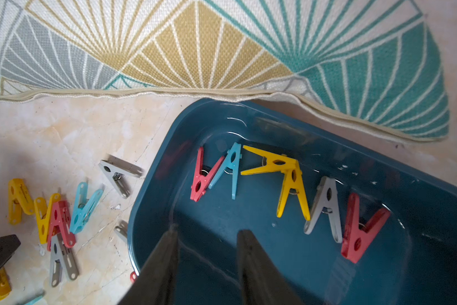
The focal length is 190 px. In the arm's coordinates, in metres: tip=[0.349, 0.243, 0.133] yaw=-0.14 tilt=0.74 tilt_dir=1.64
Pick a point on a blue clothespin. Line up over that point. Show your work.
Blue clothespin: at (230, 163)
Spot straight below the gripper: (225, 217)
Error right in the picture ≈ 0.008 m
Error up in the picture ≈ 0.054 m
Picture right, in the arm's axes = (cos(yaw), sin(yaw)) = (cos(-0.14), sin(-0.14)) = (0.990, -0.140)
Picture up, in the arm's axes = (-sin(yaw), cos(yaw)) = (0.140, 0.990)
Move = error right * picture right + error up * picture up = 0.008 * (0.990, -0.140) + 0.054 * (0.140, 0.990) = (0.015, 0.052) m
Target = tip + move = (0.349, 0.243) + (0.015, 0.052) = (0.364, 0.295) m
Distance to move = sqrt(0.015^2 + 0.052^2) = 0.054 m
Lined up before moving (within 0.02 m)? 0.054 >= 0.02, so no
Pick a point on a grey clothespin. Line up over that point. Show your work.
Grey clothespin: at (327, 189)
Spot straight below the gripper: (225, 217)
Error right in the picture ≈ 0.102 m
Error up in the picture ≈ 0.029 m
Picture right, in the arm's axes = (cos(yaw), sin(yaw)) = (cos(-0.14), sin(-0.14)) = (0.990, -0.140)
Picture up, in the arm's axes = (-sin(yaw), cos(yaw)) = (0.140, 0.990)
Move = error right * picture right + error up * picture up = 0.102 * (0.990, -0.140) + 0.029 * (0.140, 0.990) = (0.105, 0.014) m
Target = tip + move = (0.349, 0.243) + (0.105, 0.014) = (0.454, 0.257) m
Distance to move = sqrt(0.105^2 + 0.014^2) = 0.106 m
Lined up before moving (within 0.02 m)? 0.106 >= 0.02, so no
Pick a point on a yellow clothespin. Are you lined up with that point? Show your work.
Yellow clothespin: at (20, 203)
Spot straight below the gripper: (225, 217)
Error right in the picture ≈ -0.283 m
Error up in the picture ≈ 0.009 m
Picture right, in the arm's axes = (cos(yaw), sin(yaw)) = (cos(-0.14), sin(-0.14)) = (0.990, -0.140)
Picture up, in the arm's axes = (-sin(yaw), cos(yaw)) = (0.140, 0.990)
Move = error right * picture right + error up * picture up = -0.283 * (0.990, -0.140) + 0.009 * (0.140, 0.990) = (-0.279, 0.049) m
Target = tip + move = (0.349, 0.243) + (-0.279, 0.049) = (0.070, 0.292) m
Distance to move = sqrt((-0.279)^2 + 0.049^2) = 0.283 m
Lined up (within 0.02 m)? 0.283 >= 0.02, so no
